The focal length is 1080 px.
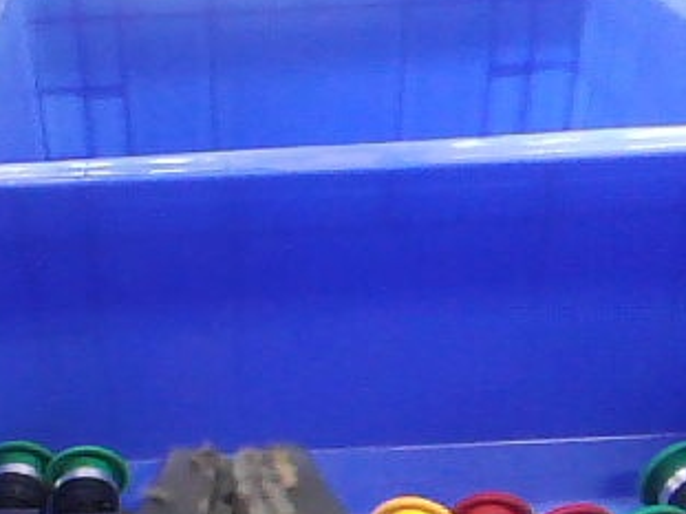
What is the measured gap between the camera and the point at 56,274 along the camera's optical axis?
18.33 inches

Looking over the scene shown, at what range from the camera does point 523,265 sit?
1.640ft

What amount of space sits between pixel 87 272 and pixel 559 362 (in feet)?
0.742

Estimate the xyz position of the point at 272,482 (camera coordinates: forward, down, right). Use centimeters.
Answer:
(10.3, 2.1, -0.7)

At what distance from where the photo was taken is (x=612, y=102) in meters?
0.731

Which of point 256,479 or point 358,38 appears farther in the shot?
point 358,38

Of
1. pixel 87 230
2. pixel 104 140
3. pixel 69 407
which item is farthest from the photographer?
pixel 104 140

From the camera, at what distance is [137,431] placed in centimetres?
51.4

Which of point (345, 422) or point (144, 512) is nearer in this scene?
point (144, 512)

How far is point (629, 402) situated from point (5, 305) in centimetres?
30.1

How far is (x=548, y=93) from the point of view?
80.0 cm

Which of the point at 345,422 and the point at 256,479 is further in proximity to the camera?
the point at 345,422

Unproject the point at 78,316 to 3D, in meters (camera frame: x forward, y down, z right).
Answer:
(0.478, 0.027, -0.118)

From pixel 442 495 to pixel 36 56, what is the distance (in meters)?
0.413

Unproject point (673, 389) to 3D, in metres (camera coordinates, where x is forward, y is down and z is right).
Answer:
(0.544, 0.064, 0.158)

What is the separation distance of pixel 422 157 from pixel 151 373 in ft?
0.520

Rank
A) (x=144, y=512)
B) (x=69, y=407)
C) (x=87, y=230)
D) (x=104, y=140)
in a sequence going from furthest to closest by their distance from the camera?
(x=104, y=140), (x=69, y=407), (x=87, y=230), (x=144, y=512)

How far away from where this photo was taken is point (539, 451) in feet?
1.786

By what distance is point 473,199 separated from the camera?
479 mm

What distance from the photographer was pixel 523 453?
0.542 metres

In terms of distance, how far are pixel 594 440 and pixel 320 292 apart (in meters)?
0.164

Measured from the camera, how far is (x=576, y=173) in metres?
0.481

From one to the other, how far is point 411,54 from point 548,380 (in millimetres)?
316
